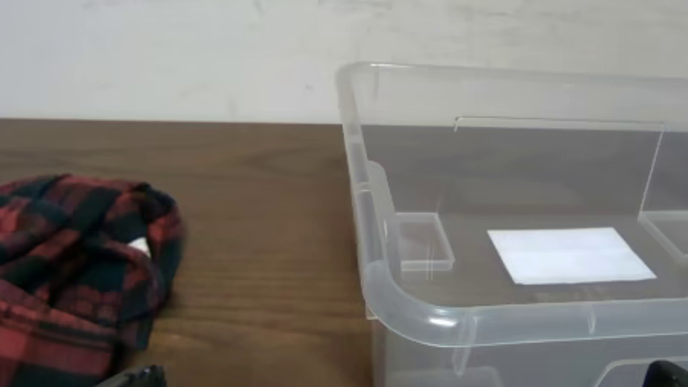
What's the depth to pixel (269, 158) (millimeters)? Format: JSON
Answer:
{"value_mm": 542}
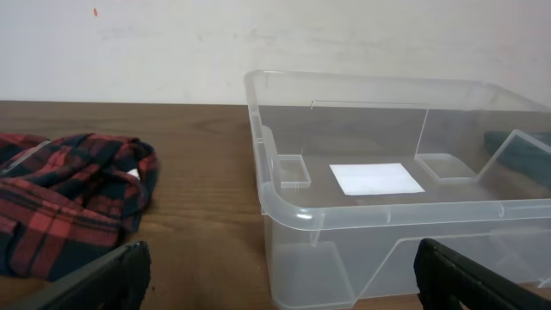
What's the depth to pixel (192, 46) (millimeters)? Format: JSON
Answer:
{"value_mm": 536}
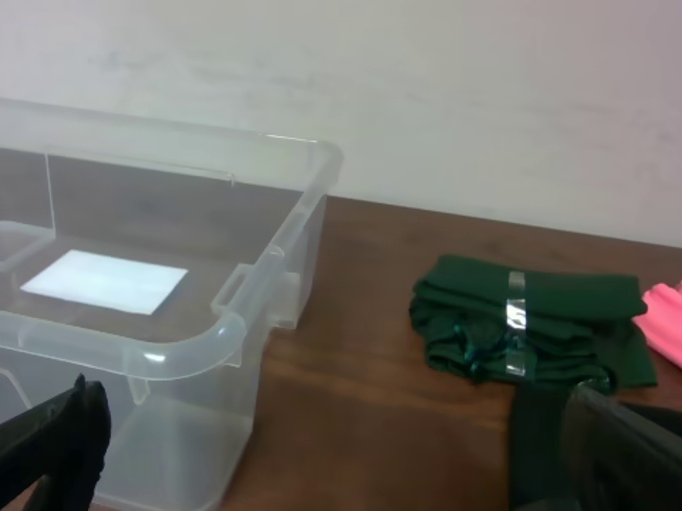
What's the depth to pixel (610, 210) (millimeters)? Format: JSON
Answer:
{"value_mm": 579}
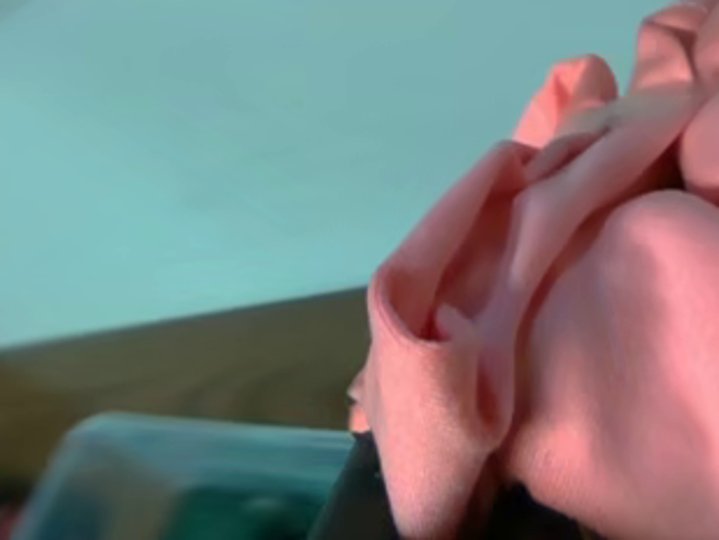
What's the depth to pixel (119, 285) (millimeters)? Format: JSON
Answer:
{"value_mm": 867}
